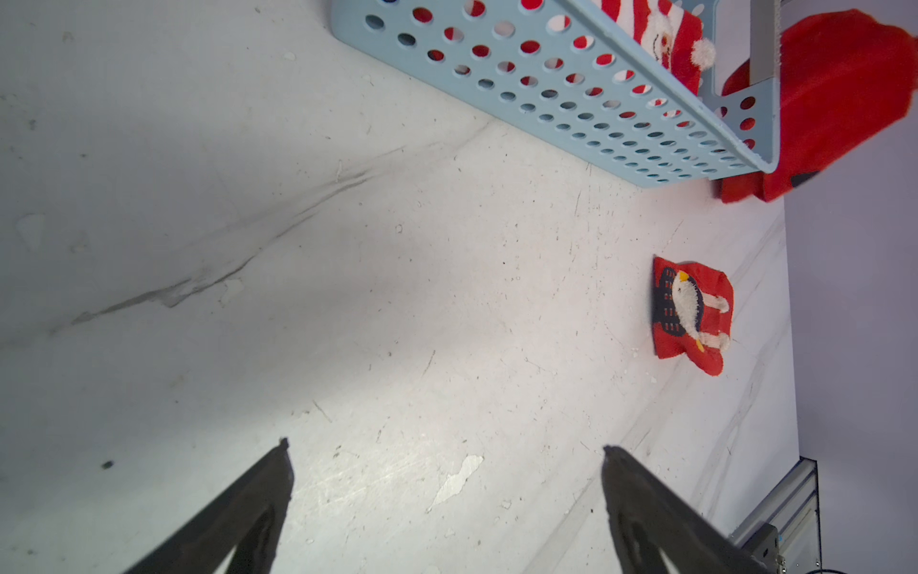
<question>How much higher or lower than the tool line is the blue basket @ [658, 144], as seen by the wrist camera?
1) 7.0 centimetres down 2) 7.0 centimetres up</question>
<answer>2) 7.0 centimetres up</answer>
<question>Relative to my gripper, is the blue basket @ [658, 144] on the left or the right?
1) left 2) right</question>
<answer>2) right</answer>
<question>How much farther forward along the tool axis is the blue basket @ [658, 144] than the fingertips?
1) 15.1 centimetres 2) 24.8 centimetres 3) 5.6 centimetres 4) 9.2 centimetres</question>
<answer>1) 15.1 centimetres</answer>
